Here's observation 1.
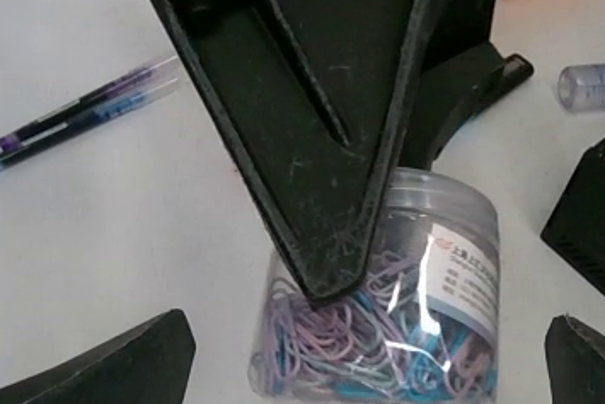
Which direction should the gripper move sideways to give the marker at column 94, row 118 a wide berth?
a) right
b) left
a
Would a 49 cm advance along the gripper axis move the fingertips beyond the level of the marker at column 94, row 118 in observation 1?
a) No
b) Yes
b
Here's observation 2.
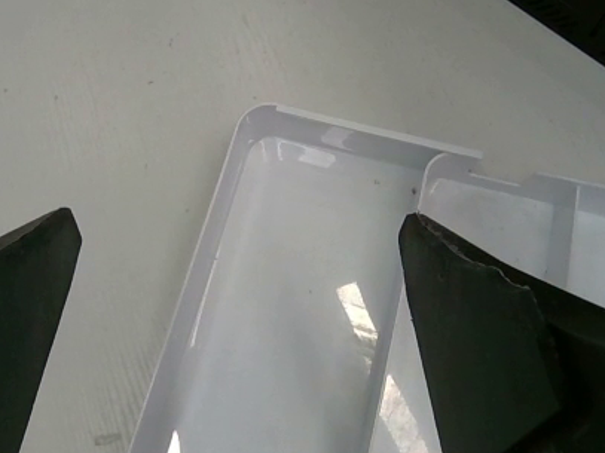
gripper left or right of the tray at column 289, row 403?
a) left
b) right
a
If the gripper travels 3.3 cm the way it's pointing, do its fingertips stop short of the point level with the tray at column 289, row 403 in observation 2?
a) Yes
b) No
b
